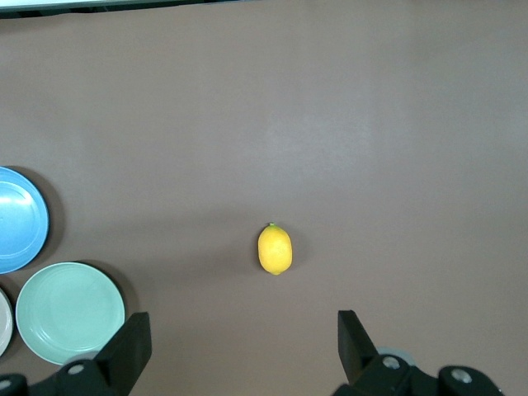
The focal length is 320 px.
Query: whats the distance gripper tips -> the lemon
A rough figure will do.
Result: Around 401 millimeters to the lemon.
